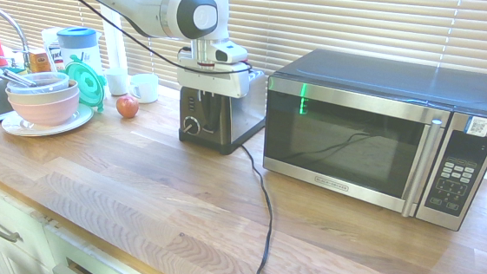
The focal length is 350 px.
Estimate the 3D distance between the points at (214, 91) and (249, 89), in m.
0.086
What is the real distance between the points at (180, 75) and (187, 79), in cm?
2.4
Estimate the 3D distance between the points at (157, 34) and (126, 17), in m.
0.069
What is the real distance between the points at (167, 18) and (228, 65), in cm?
16.0
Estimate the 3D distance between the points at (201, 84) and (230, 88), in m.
0.086
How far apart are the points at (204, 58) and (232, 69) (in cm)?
6.9
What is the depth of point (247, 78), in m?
0.765
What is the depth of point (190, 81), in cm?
84.3
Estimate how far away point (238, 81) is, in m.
0.750
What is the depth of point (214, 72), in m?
0.790
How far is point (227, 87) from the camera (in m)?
0.778
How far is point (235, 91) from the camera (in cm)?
76.9
